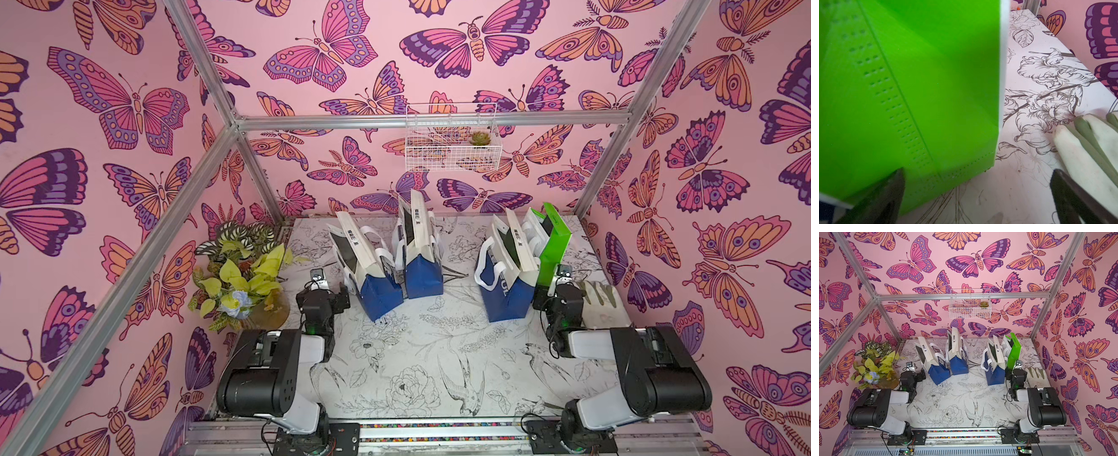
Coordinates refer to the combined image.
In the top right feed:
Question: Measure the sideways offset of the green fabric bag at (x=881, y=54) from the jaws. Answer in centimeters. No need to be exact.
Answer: left 3

